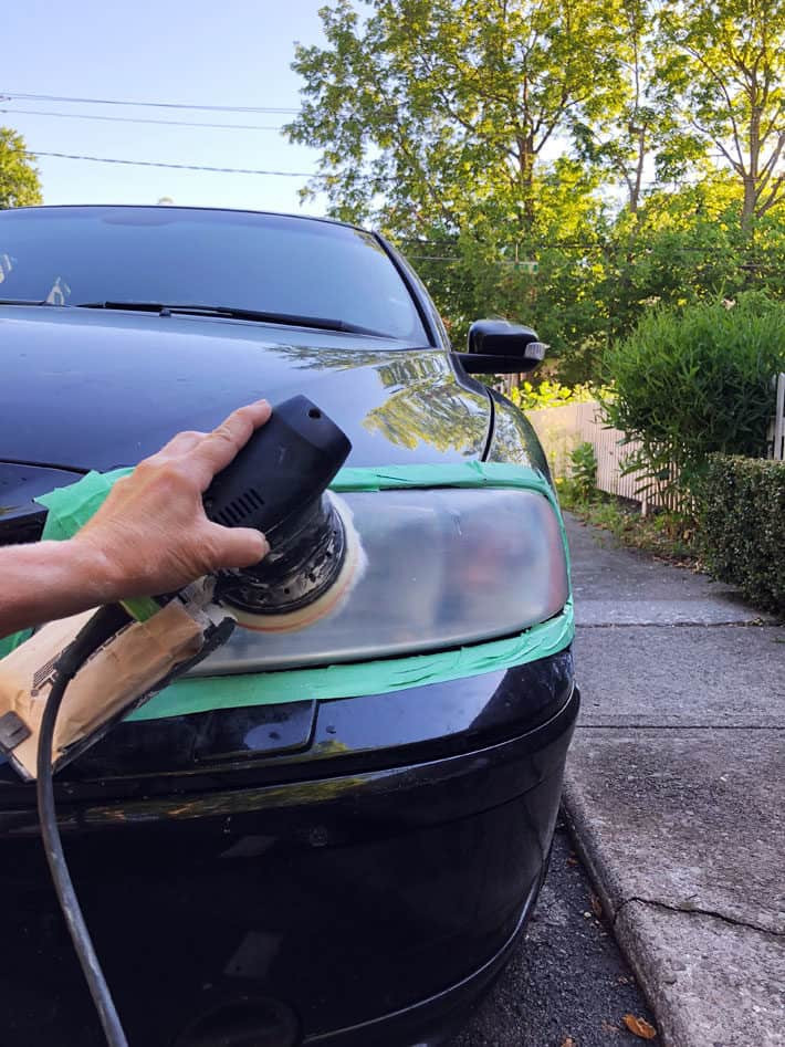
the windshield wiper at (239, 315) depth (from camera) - 192 cm.
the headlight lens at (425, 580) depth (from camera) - 126 cm.
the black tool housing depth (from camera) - 103 cm.
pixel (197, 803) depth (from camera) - 111 cm.
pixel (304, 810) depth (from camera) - 113 cm.
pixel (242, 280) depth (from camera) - 206 cm.
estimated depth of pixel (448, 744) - 118 cm.
